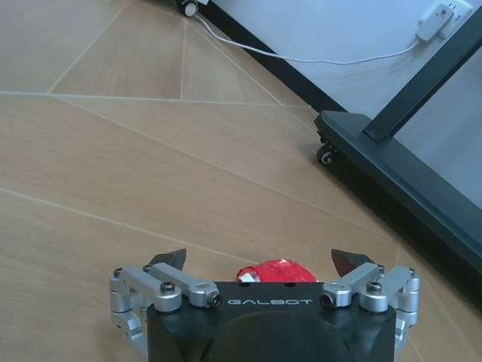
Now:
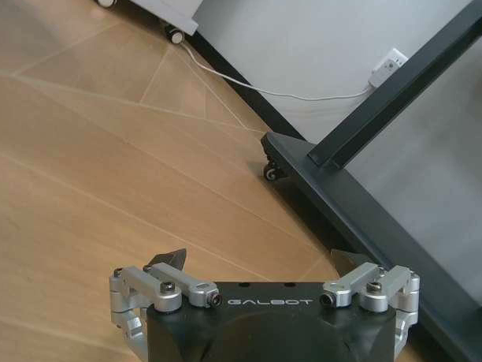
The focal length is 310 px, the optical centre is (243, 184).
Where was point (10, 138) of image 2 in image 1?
[66, 181]
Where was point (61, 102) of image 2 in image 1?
[103, 117]
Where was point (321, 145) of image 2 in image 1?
[378, 119]
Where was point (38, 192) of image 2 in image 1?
[116, 249]
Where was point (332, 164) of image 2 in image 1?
[386, 136]
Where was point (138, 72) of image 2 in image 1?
[166, 60]
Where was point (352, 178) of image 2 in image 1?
[403, 147]
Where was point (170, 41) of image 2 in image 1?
[184, 14]
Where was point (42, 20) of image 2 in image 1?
[56, 13]
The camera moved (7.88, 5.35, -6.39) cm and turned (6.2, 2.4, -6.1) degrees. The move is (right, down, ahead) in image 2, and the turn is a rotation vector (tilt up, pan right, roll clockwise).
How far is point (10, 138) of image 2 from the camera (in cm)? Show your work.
Same point in image 1: (66, 181)
Lens distortion: small
Corrected for the turn = (66, 181) rotated by (-6.2, -2.4, 6.1) degrees = (48, 195)
Disparity in y = 195 - 138 = 57 px
Pixels from centre = 195 - 184 = 11 px
Depth = (focal length * move down - pixels from centre * move ahead) / disparity = (310 * 5.35 - 11 * (-6.39)) / 57 = (1658.5 - (-70.29)) / 57 = 1728.79 / 57 = 30.3 cm
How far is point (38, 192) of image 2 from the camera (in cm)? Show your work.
Same point in image 1: (116, 249)
Lens distortion: small
Corrected for the turn = (116, 249) rotated by (-6.2, -2.4, 6.1) degrees = (88, 271)
Disparity in y = 271 - 192 = 79 px
Pixels from centre = 271 - 184 = 87 px
Depth = (focal length * move down - pixels from centre * move ahead) / disparity = (310 * 5.35 - 87 * (-6.39)) / 79 = (1658.5 - (-555.93)) / 79 = 2214.43 / 79 = 28.0 cm
